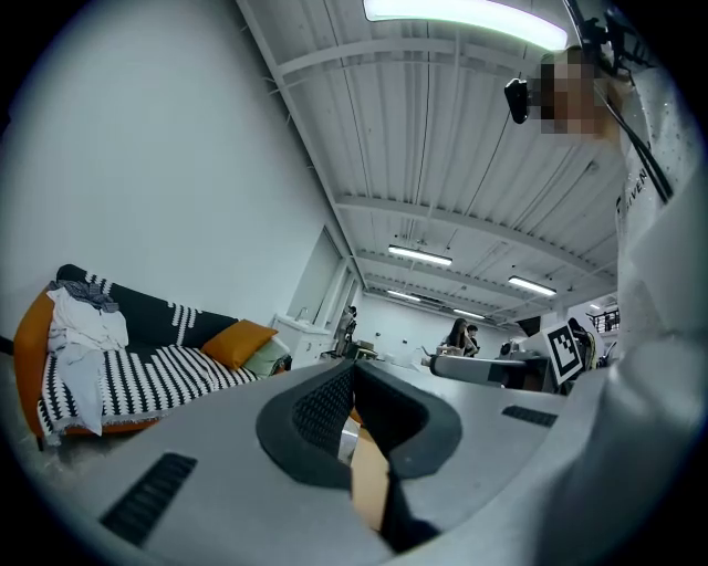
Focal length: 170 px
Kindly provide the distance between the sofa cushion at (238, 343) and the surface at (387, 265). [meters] ~3.956 m
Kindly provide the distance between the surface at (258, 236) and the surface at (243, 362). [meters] ~1.205 m
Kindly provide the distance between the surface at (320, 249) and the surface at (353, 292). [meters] ~2.274 m
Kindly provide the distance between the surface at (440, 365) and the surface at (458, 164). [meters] ~2.126 m
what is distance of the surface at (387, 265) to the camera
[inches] ~175.5 in
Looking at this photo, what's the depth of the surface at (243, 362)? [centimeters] ~102.3 cm
